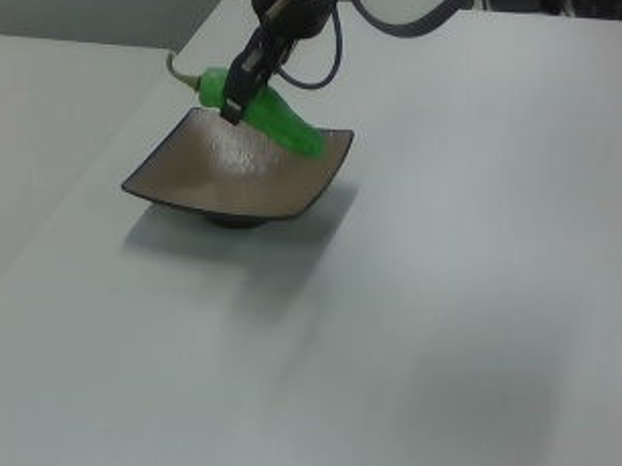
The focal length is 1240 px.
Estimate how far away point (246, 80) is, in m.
1.157
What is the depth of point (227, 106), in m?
1.226
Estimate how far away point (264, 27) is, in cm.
114.3
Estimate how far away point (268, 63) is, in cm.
117.9
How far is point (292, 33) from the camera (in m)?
1.138
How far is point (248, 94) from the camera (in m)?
1.174
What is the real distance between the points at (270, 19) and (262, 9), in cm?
1.2
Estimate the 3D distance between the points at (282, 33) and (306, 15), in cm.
3.0
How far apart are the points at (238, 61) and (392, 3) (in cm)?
21.4
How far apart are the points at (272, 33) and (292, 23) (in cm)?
2.2
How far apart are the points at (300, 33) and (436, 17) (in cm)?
19.4
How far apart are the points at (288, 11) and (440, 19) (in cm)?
18.9
